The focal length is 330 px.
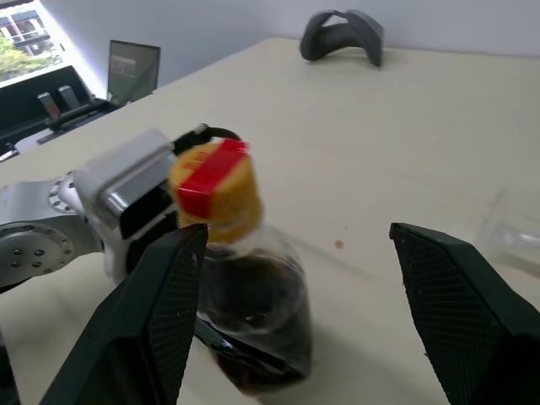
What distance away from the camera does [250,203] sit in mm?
119

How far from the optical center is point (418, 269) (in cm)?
8.8

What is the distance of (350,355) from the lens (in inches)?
8.86

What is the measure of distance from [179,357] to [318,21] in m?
0.682

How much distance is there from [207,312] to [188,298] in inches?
2.68

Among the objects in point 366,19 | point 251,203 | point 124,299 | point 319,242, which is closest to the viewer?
point 124,299

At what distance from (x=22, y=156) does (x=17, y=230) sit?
1.695 feet

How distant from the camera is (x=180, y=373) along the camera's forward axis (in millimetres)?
74

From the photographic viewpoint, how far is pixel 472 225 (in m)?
0.296

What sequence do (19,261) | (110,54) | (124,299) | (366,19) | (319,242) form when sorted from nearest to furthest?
(124,299)
(19,261)
(319,242)
(366,19)
(110,54)

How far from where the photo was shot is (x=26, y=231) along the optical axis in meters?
0.216

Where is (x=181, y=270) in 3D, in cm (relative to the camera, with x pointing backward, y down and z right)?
(-7.7, 1.6, -2.0)

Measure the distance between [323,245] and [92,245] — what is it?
0.634 feet

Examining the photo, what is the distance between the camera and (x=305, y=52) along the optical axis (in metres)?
0.676

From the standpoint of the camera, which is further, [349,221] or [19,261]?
[349,221]

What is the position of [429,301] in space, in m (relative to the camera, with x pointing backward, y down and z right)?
(-0.081, 0.024, 0.040)

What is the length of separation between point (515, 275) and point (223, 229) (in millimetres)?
251

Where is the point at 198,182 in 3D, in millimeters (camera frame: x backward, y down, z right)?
(-110, -7, -22)

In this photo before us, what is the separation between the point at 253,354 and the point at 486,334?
11.7 centimetres

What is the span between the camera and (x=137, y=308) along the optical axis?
2.40 inches

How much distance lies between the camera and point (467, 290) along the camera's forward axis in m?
0.067

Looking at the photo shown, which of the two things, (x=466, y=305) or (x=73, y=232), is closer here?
(x=466, y=305)

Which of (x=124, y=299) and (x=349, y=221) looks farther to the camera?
(x=349, y=221)
